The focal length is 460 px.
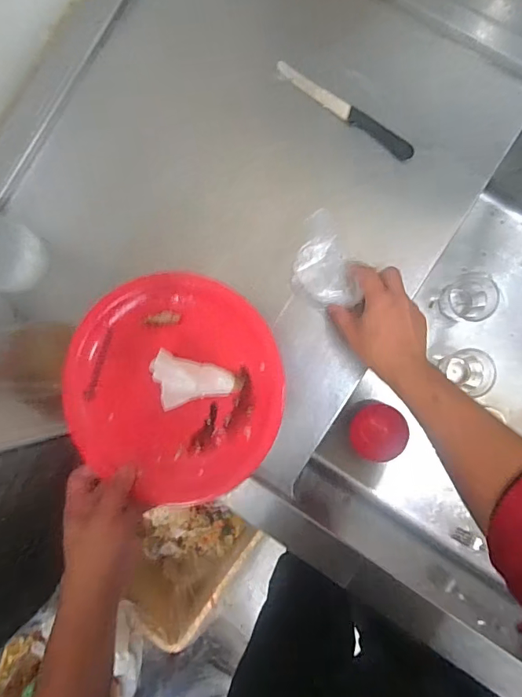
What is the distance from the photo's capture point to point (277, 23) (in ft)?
1.98

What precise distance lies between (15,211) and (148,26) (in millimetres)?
305

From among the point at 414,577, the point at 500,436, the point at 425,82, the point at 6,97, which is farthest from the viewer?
the point at 414,577

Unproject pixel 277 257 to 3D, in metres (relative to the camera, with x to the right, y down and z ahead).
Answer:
(0.022, -0.120, 0.601)

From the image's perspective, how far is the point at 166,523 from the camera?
1.708 ft

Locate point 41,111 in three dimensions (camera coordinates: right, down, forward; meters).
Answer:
(-0.302, -0.326, 0.634)

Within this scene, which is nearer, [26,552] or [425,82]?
[425,82]

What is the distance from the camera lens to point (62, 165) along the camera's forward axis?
0.62 metres

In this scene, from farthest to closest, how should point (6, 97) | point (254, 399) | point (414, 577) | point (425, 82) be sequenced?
point (414, 577) → point (6, 97) → point (425, 82) → point (254, 399)

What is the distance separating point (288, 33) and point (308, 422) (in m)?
0.51

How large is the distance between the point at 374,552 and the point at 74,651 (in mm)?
504

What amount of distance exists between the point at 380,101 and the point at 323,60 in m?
0.10

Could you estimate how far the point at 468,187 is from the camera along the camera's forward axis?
1.929 ft

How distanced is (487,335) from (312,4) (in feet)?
1.94

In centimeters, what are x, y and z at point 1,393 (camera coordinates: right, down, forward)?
(-34.4, 5.9, 61.3)

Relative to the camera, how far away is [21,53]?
24.78 inches

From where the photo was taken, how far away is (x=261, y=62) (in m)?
0.61

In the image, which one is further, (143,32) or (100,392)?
(143,32)

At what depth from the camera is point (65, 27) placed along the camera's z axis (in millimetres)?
648

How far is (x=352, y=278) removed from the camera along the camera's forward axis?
0.59m

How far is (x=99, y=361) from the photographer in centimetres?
51.4

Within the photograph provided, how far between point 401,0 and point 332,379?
1.534 ft
